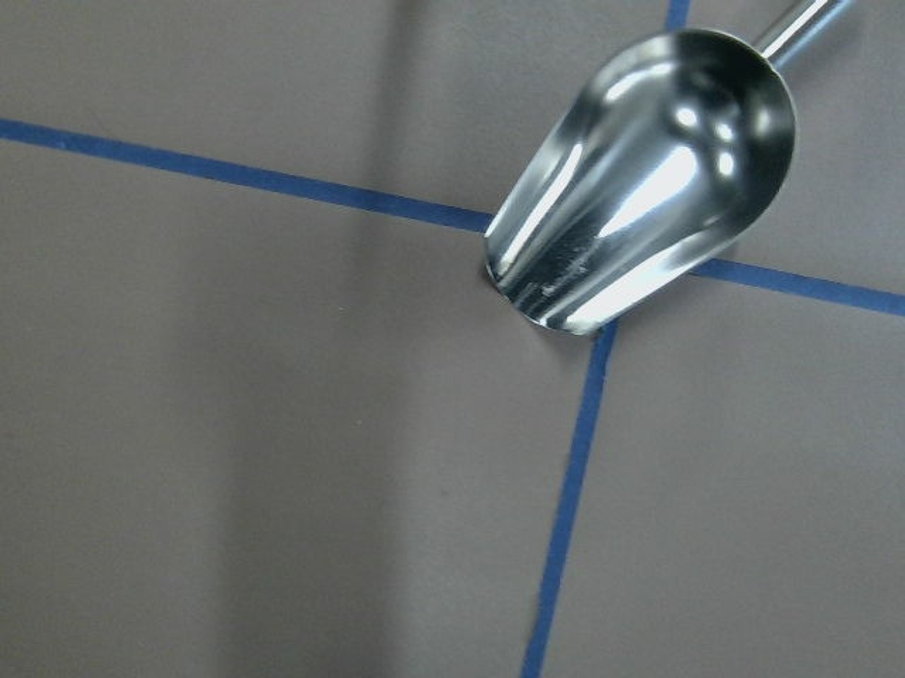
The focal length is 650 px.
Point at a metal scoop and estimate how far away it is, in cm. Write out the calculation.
Position in the image: (637, 184)
Edges: (593, 77), (750, 225)
Size in pixels = sqrt((750 - 593)^2 + (225 - 77)^2) = 216 px
Real size: about 9.8 cm
Distance from the camera = focal length * real size / size in pixels = 650 * 9.8 / 216 = 29.5 cm
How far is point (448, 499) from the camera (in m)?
0.338
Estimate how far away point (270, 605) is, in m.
0.342
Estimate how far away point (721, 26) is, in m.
0.324
